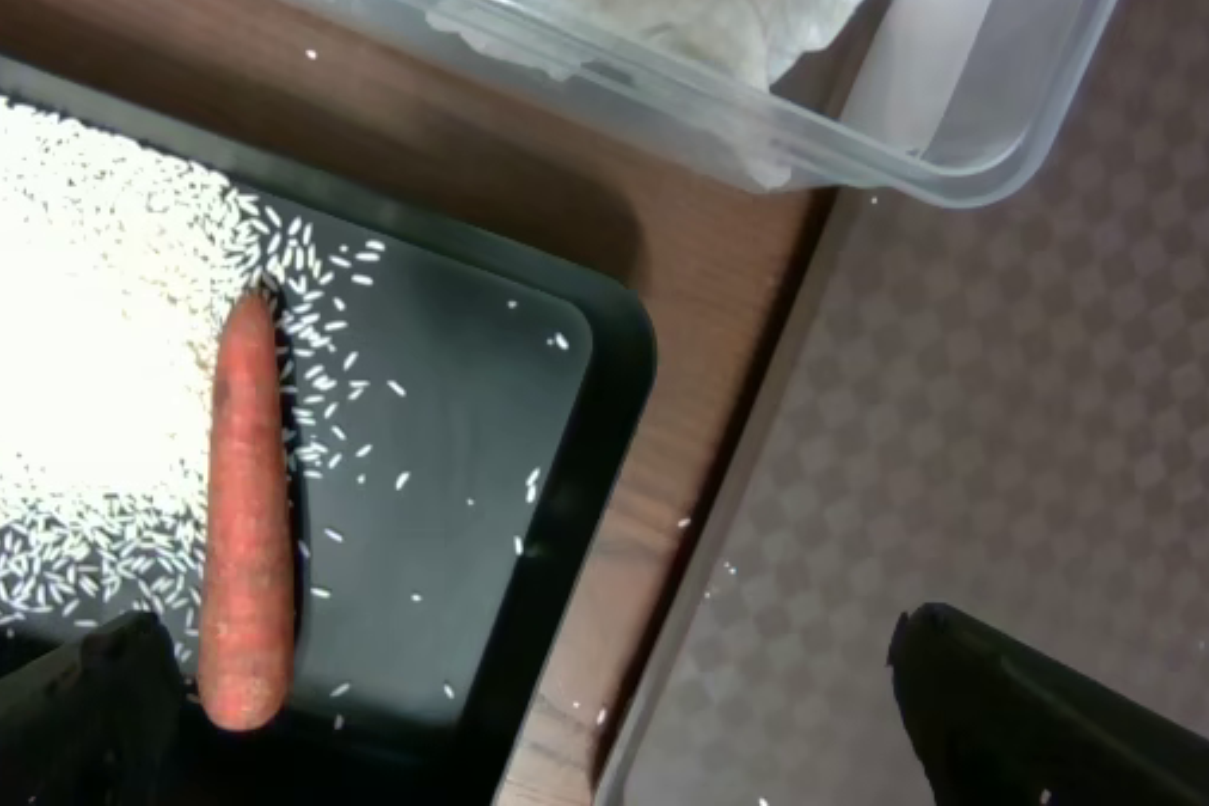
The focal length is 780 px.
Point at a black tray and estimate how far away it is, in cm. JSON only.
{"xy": [526, 403], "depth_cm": 25.5}
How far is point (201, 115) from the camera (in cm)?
23.6
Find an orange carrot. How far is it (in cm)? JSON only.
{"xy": [249, 568], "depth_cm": 22.8}
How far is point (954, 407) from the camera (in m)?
0.272
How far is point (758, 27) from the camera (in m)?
0.220
